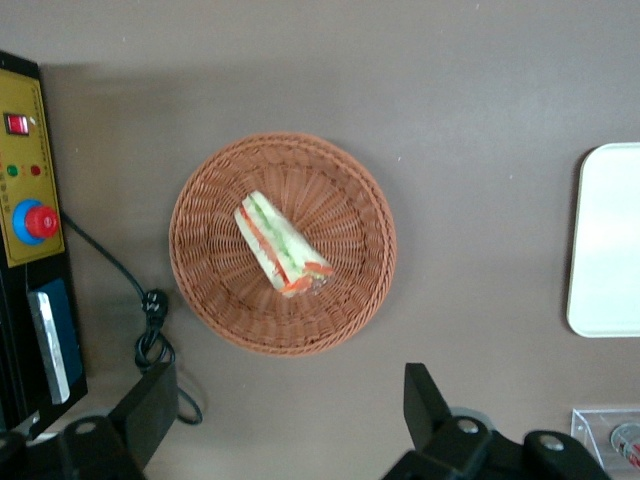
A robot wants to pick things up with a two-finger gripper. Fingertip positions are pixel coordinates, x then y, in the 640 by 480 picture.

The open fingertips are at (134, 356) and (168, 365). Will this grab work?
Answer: No

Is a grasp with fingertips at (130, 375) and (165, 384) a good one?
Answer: No

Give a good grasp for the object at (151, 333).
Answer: [[140, 324], [169, 334]]

